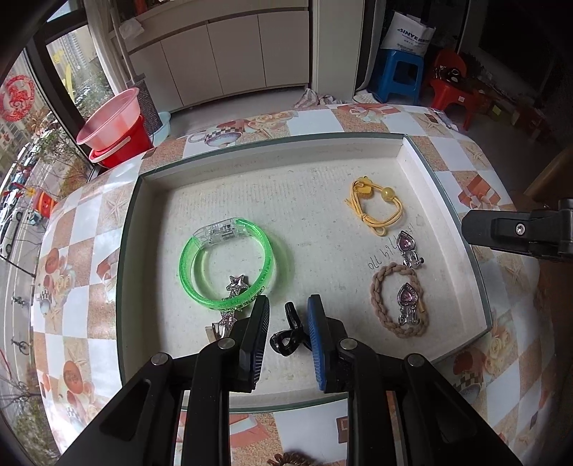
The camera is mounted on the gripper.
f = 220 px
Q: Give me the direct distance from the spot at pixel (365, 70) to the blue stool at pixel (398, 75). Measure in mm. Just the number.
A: 288
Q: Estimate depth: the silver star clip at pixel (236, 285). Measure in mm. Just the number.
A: 163
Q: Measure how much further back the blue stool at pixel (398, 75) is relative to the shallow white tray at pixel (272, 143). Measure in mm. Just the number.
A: 867
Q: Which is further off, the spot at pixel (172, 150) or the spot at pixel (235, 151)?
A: spot at pixel (172, 150)
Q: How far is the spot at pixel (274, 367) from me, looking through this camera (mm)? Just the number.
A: 144
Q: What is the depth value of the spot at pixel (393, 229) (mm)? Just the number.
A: 184
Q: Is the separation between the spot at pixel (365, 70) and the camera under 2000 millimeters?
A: yes
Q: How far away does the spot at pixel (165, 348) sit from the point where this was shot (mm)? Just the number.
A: 149
